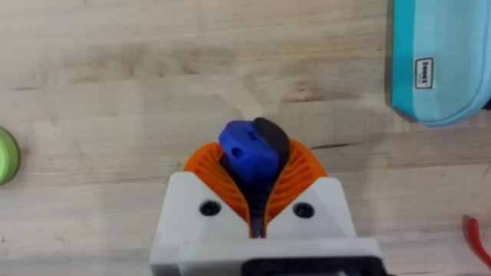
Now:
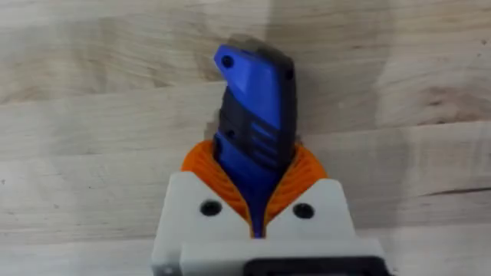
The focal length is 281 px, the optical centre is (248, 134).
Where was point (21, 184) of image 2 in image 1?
[65, 136]
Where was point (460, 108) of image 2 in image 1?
[314, 93]
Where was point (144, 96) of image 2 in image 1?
[151, 82]
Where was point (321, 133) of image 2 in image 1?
[244, 106]
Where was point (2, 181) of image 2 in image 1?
[54, 134]
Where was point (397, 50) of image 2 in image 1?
[277, 62]
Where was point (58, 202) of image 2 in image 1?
[84, 150]
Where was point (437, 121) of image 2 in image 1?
[304, 100]
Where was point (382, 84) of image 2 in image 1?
[273, 79]
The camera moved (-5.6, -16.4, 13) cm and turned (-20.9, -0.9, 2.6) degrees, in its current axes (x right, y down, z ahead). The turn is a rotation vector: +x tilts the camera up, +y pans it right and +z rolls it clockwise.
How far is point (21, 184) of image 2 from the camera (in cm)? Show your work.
Match in image 1: (65, 136)
Lens distortion: small
Corrected for the turn = (65, 136) rotated by (20.9, 0.9, -2.6) degrees = (58, 39)
Disparity in y = 39 − 184 = -145 px
Pixels from centre = 39 − 134 = -95 px
Depth = (focal length × move down − pixels from centre × move ahead) / disparity = (281 × (-16.4) − (-95) × 13) / (-145) = (-4608.4 − (-1235)) / (-145) = -3373.4 / (-145) = 23.3 cm
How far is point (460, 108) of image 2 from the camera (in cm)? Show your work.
Match in image 1: (314, 93)
Lens distortion: small
Corrected for the turn = (314, 93) rotated by (20.9, 0.9, -2.6) degrees = (323, -27)
Disparity in x = 323 − 460 = -137 px
Pixels from centre = 323 − 248 = 75 px
Depth = (focal length × move right − pixels from centre × move ahead) / disparity = (281 × (-5.6) − 75 × 13) / (-137) = (-1573.6 − 975) / (-137) = -2548.6 / (-137) = 18.6 cm
